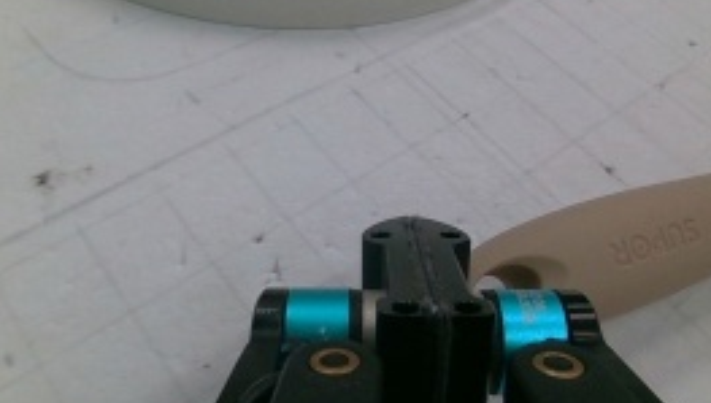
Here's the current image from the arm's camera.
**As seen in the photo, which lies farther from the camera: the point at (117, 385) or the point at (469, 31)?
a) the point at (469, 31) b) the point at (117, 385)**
a

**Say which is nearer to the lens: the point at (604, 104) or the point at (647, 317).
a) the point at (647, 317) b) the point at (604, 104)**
a

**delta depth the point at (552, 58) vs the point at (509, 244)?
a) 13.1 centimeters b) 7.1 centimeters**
b

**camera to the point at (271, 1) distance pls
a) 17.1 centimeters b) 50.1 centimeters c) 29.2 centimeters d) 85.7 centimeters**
a

